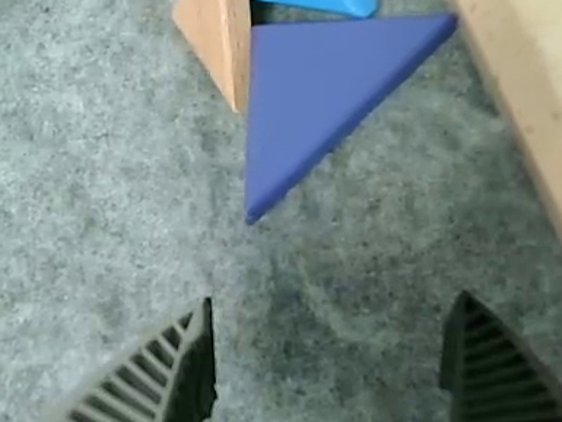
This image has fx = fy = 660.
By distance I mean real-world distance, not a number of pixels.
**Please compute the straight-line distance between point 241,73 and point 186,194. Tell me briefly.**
Roughly 3 centimetres.

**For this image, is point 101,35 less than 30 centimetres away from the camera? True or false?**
True.

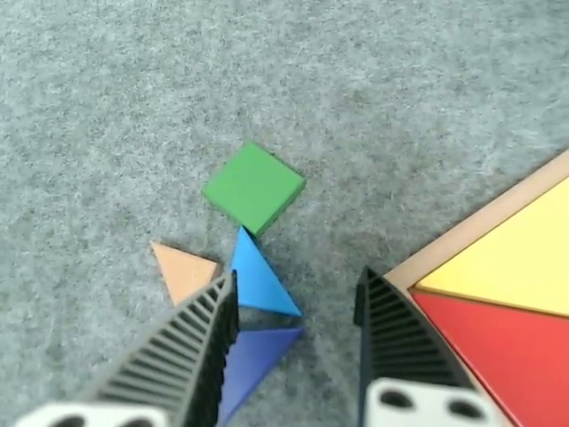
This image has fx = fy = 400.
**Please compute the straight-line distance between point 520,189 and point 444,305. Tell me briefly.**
Roughly 6 centimetres.

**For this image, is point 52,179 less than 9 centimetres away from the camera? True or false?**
False.

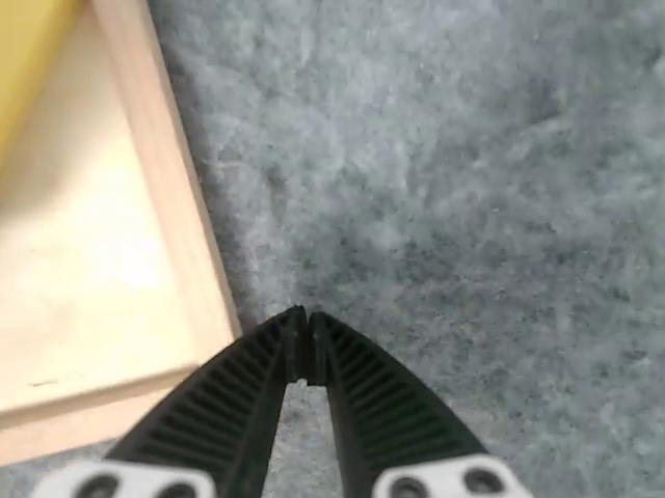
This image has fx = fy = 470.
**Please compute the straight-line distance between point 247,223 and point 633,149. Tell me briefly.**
Roughly 10 centimetres.

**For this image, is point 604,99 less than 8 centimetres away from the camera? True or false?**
False.

